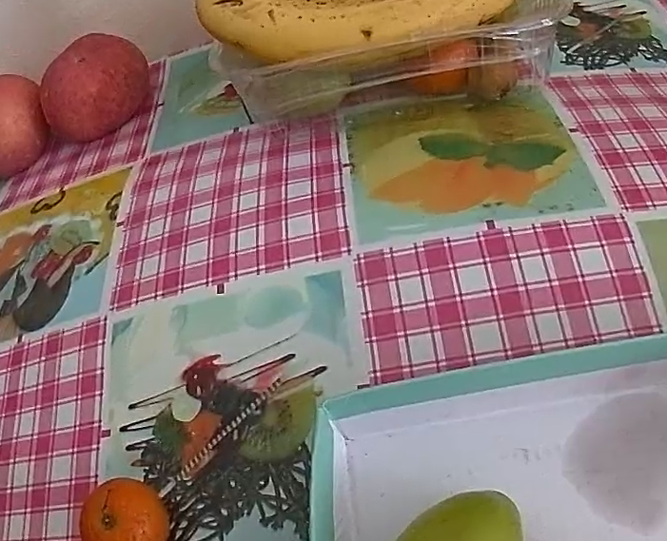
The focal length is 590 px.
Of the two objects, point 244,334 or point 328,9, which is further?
point 328,9

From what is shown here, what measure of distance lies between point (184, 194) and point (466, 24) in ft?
0.571

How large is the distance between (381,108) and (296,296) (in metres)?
0.133

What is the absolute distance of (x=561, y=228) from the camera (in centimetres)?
24.1

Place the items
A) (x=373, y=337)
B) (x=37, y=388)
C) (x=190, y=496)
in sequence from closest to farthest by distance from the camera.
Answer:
1. (x=190, y=496)
2. (x=373, y=337)
3. (x=37, y=388)

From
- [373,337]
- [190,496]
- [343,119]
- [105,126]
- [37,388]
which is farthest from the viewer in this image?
[105,126]

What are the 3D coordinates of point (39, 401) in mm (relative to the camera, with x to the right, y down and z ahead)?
(-147, 58, 259)

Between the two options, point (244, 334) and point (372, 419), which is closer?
point (372, 419)

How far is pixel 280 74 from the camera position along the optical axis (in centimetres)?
27.6

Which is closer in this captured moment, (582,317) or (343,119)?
(582,317)

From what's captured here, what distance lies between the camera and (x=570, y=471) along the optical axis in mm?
183

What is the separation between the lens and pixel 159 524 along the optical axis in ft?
0.628

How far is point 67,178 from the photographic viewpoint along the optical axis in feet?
1.210

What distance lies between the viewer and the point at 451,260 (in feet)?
0.805

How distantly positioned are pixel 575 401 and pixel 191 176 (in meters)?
0.233

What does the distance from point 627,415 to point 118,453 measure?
8.22 inches

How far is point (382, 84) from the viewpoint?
306mm

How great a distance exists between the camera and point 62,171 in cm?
37.8

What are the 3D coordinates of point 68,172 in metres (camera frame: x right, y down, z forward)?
(-0.181, -0.076, 0.374)

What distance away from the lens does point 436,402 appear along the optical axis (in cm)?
19.7

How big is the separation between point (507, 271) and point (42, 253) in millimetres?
258

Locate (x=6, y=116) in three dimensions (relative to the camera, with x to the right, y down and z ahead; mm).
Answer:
(-228, -123, 362)

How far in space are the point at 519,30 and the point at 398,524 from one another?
0.226m
